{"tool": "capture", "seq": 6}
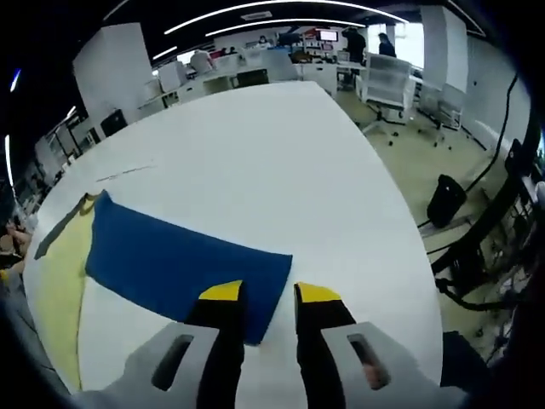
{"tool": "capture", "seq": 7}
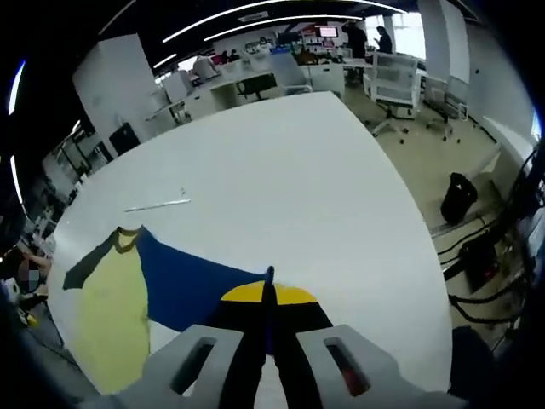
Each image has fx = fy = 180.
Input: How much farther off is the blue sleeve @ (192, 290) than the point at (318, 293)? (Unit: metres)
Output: 0.035
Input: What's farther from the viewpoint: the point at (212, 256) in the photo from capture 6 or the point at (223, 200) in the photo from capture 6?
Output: point at (223, 200) in the photo from capture 6
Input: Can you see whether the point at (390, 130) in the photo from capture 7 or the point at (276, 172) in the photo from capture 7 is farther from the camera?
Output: point at (390, 130) in the photo from capture 7
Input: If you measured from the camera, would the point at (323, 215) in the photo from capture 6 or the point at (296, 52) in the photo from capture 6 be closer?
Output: point at (323, 215) in the photo from capture 6
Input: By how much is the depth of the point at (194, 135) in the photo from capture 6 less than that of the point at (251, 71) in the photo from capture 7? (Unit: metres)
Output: 1.335
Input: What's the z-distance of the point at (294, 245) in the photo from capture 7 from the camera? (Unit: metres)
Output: 0.257
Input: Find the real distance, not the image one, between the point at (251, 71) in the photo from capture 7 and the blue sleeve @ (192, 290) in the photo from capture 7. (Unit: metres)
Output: 2.285
